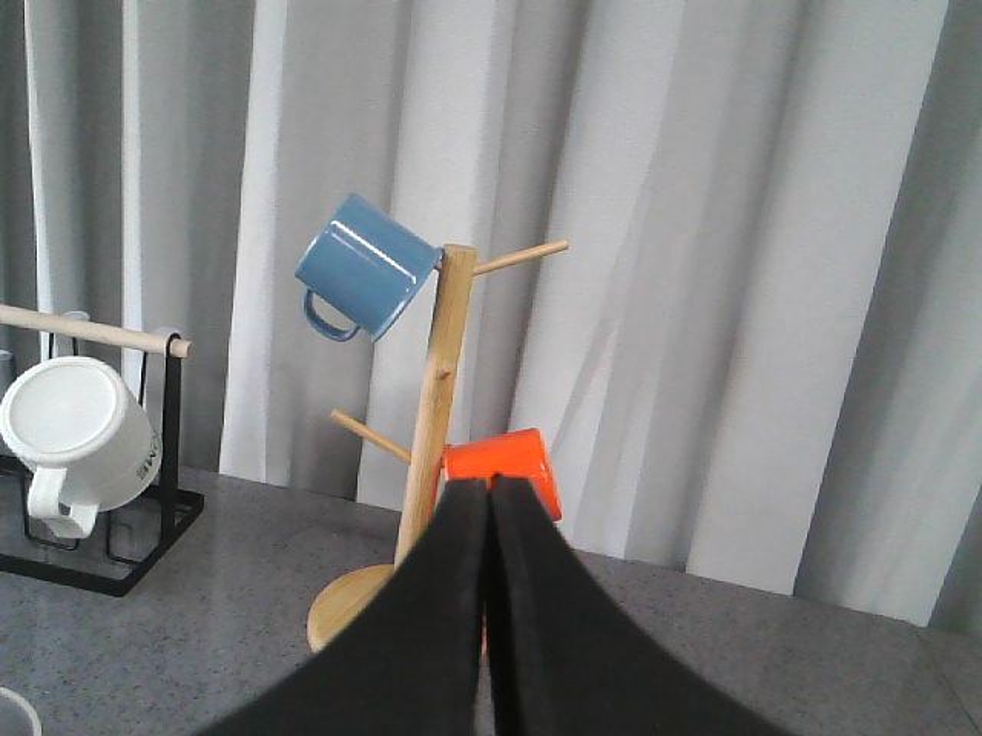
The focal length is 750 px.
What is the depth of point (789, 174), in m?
0.583
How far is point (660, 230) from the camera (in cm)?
60.2
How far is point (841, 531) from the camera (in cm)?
67.1
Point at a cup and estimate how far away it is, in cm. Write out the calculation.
Pixel: (365, 264)
Edges: (310, 244), (405, 307)
Span in the image = √((405 - 310)² + (307 - 244)²) = 114 px
True span ≈ 6.7 cm
Depth = focal length × true span / span in the image = 750 × 6.7 / 114 = 44.1 cm
